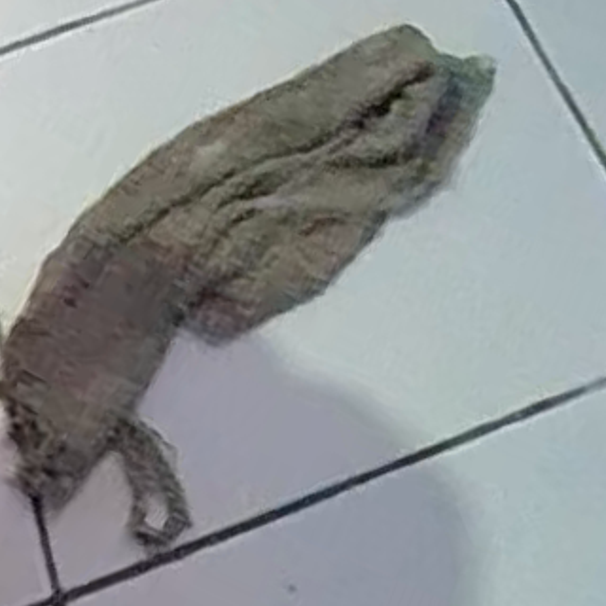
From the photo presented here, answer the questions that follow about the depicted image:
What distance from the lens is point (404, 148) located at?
54.4 cm

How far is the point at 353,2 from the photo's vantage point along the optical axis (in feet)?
2.16

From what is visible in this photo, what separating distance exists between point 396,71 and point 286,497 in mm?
219

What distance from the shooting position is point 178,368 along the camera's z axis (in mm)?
522

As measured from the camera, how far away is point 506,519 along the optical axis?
474 millimetres

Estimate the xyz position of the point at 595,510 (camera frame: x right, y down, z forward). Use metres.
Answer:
(0.122, 0.086, 0.472)

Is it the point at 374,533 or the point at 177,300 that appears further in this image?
the point at 177,300

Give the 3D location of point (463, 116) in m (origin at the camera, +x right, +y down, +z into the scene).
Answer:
(0.079, -0.092, 0.549)

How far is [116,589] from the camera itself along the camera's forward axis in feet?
1.59

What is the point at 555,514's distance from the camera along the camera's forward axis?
47.4cm

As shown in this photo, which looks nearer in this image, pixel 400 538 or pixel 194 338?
pixel 400 538

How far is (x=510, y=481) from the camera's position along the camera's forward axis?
480 millimetres

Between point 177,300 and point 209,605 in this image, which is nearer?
point 209,605

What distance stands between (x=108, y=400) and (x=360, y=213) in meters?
0.14

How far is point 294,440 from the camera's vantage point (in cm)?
50.2

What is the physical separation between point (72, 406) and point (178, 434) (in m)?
0.05

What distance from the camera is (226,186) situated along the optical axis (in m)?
0.55

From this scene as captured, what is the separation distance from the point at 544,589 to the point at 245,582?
123 millimetres

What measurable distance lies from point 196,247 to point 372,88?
0.394ft

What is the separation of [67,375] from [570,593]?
9.44 inches

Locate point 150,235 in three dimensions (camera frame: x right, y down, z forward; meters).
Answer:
(-0.072, -0.032, 0.544)
